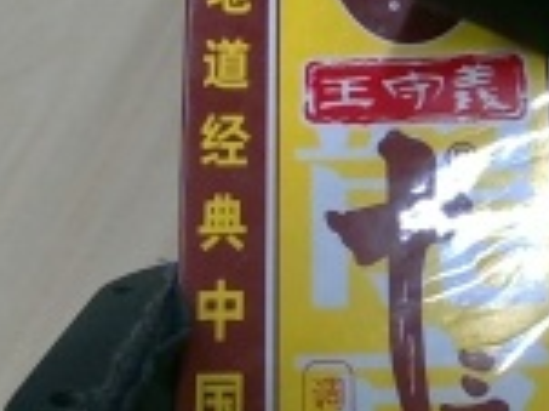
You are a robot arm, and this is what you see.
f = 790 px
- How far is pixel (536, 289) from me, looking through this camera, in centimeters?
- 8.1 centimeters.
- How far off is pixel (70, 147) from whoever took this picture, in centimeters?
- 23.3 centimeters.
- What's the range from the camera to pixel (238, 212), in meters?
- 0.087 meters.
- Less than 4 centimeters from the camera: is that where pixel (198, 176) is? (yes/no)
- No.
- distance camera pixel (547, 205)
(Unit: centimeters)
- 8.4 centimeters.
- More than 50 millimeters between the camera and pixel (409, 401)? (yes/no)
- Yes.
